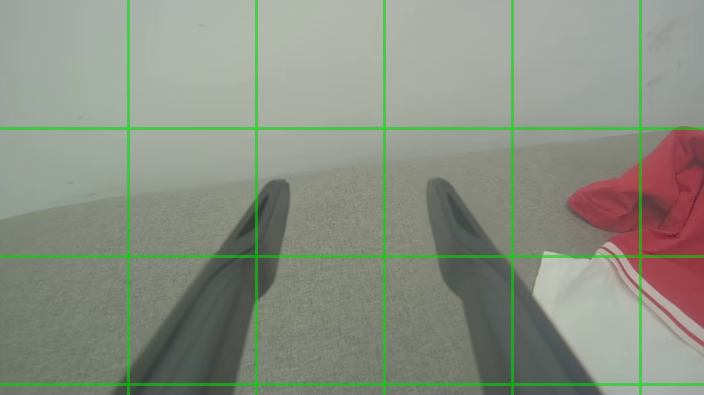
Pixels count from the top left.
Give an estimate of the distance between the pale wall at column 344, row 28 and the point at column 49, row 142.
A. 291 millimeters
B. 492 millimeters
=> B. 492 millimeters
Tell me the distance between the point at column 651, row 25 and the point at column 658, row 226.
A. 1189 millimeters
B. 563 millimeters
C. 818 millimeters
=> B. 563 millimeters
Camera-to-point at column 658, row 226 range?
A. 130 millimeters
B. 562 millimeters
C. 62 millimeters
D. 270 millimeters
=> D. 270 millimeters
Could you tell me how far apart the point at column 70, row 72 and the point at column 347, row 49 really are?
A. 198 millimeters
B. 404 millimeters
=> B. 404 millimeters
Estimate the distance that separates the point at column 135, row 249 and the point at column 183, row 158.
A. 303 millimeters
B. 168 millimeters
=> A. 303 millimeters
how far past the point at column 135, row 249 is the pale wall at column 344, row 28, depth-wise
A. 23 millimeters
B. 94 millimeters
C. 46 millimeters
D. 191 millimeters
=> D. 191 millimeters
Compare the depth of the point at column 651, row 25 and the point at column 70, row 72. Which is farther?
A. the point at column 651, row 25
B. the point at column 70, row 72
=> A. the point at column 651, row 25
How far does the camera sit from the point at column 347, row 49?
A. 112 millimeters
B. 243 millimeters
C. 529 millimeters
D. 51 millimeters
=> C. 529 millimeters
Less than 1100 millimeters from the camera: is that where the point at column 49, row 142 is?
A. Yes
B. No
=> A. Yes
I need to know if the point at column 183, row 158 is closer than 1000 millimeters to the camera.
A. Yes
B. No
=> A. Yes
